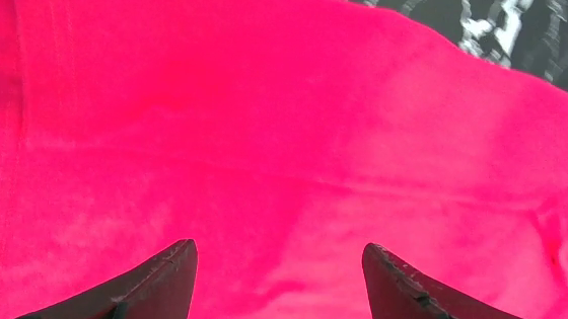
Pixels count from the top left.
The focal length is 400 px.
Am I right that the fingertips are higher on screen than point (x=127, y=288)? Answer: yes
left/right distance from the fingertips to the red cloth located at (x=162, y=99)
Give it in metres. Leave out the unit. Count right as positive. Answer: -0.067
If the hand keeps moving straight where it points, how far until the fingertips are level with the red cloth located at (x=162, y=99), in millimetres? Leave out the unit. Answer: 106
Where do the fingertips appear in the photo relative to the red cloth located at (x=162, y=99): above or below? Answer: below
